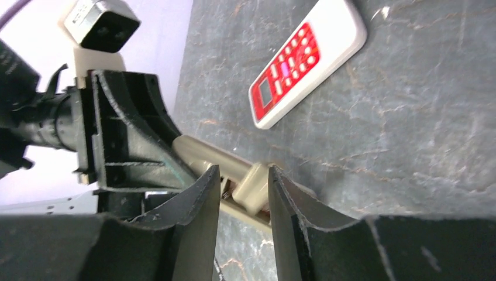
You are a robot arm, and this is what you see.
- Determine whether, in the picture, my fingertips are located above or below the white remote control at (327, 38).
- Below
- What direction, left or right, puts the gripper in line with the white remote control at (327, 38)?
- Right!
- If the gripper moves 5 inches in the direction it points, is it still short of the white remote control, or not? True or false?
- false
